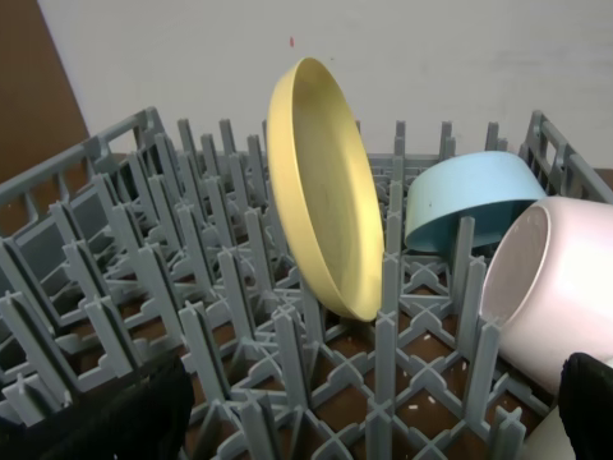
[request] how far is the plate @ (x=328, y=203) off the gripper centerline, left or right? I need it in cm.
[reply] That's 3.2 cm left.
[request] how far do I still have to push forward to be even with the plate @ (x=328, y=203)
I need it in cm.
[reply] 23.4 cm forward.
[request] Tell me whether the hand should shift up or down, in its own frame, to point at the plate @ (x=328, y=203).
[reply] It's down in the gripper's frame.
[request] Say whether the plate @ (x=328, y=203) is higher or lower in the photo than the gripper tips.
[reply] The plate @ (x=328, y=203) is higher in the photo.
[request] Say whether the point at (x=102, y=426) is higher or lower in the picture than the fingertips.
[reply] In the picture, the point at (x=102, y=426) appears lower than the fingertips.
